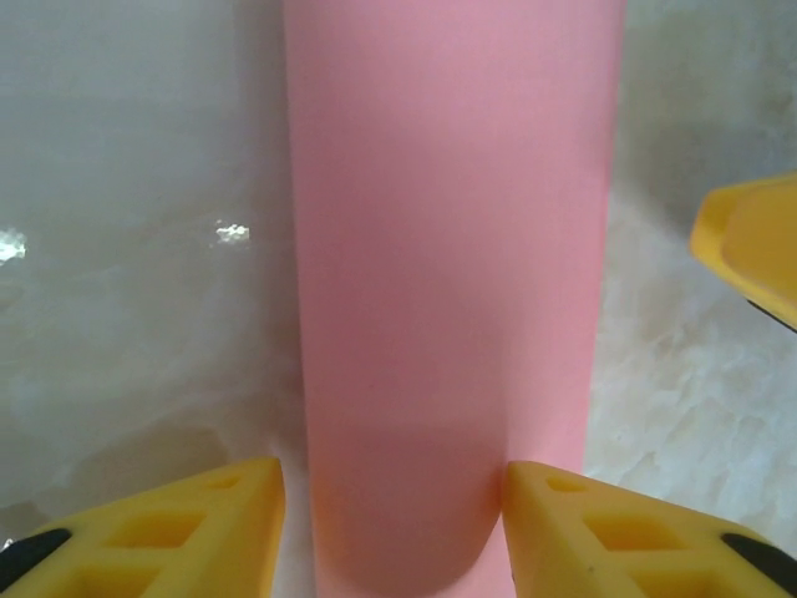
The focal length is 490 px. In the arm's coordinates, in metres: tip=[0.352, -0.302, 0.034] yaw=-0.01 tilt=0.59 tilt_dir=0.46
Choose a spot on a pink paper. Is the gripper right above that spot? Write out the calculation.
Pink paper: pixel (452, 121)
Going straight down, the gripper lands at: (394, 482)
Gap right in the picture ≈ 0.012 m
Gap up in the picture ≈ 0.067 m
Picture right, in the arm's axes = (cos(yaw), sin(yaw)) = (cos(-0.01), sin(-0.01)) = (1.000, -0.010)
Picture up, in the arm's axes = (-sin(yaw), cos(yaw)) = (0.010, 1.000)
Move = gap right × picture right + gap up × picture up = 0.012 × (1.000, -0.010) + 0.067 × (0.010, 1.000) = (0.013, 0.067) m
New position = tip + move = (0.352, -0.302) + (0.013, 0.067) = (0.365, -0.235) m
Length of the move = √(0.013² + 0.067²) = 0.068 m
Lined up (within 0.02 m)? 0.068 ≥ 0.02, so no
